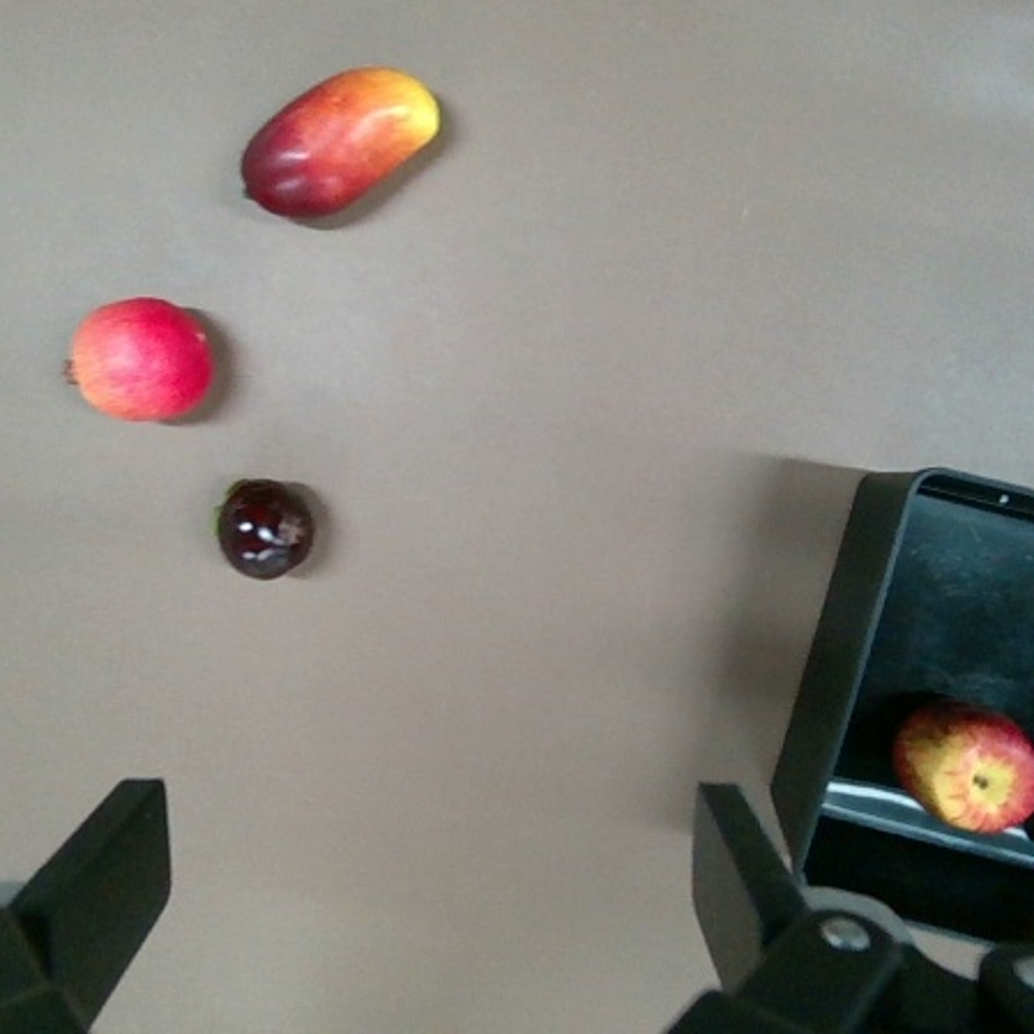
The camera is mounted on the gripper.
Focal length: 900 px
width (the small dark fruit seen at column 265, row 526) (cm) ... 5.7
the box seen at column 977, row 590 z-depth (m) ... 0.552
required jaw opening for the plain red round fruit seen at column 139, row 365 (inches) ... 3.1
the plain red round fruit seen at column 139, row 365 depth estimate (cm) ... 51.5
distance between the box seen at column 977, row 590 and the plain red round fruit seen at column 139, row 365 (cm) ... 52.5
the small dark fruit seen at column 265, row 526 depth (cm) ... 53.3
